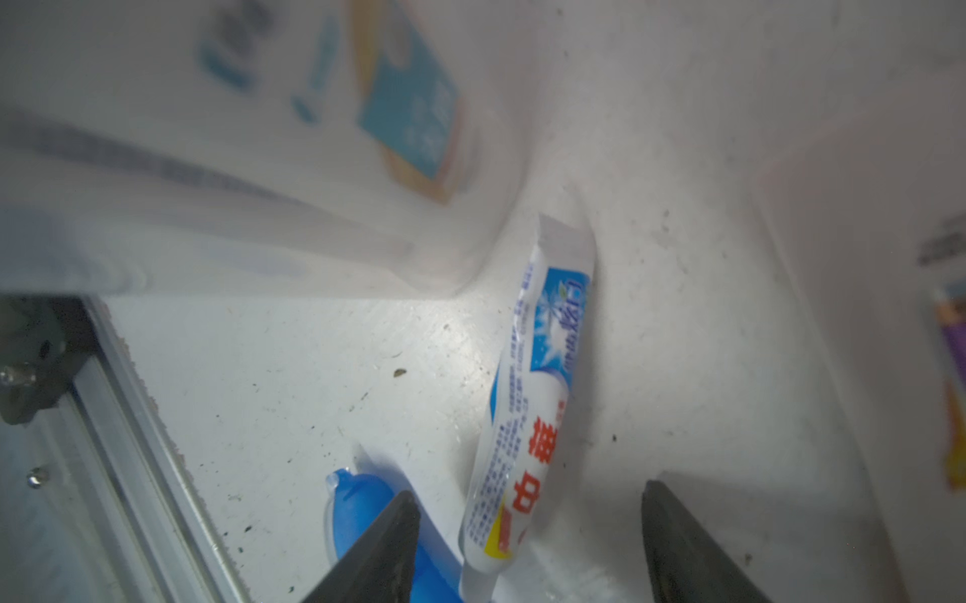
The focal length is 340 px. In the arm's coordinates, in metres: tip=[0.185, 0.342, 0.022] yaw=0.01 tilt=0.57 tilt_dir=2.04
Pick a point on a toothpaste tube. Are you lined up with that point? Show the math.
Toothpaste tube: pixel (544, 375)
Where the gripper would land: (518, 494)
Error right in the image ≈ 0.012 m
Error up in the image ≈ 0.037 m
Image right, in the arm's axes = (cos(yaw), sin(yaw)) = (cos(0.01), sin(0.01)) = (1.000, 0.010)
Image up, in the arm's axes = (-sin(yaw), cos(yaw)) = (-0.010, 1.000)
Move = error right × image right + error up × image up = 0.012 × (1.000, 0.010) + 0.037 × (-0.010, 1.000) = (0.012, 0.037) m
New position = tip + move = (0.185, 0.342) + (0.012, 0.037) = (0.197, 0.379) m
Length of the move = √(0.012² + 0.037²) = 0.039 m
Lined up (within 0.02 m)? 0.039 ≥ 0.02, so no
